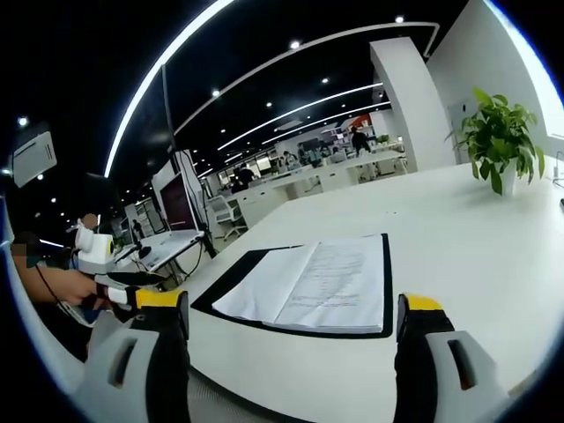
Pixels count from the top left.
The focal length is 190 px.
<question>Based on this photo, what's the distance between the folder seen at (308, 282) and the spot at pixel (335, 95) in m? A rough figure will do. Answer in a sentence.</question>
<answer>The real-world distance between the folder seen at (308, 282) and the spot at pixel (335, 95) is approximately 5.3 m.</answer>
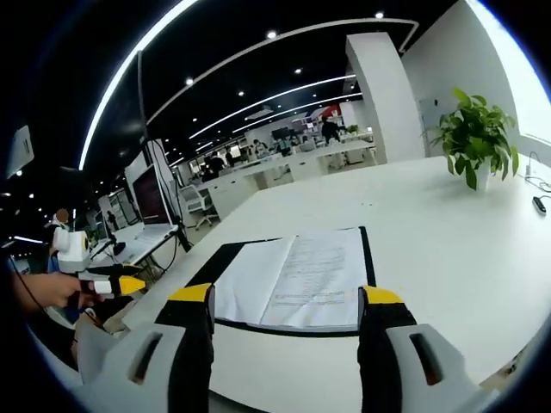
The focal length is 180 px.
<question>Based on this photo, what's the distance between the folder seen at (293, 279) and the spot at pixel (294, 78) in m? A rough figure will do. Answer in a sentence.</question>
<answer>The real-world distance between the folder seen at (293, 279) and the spot at pixel (294, 78) is approximately 5.1 m.</answer>
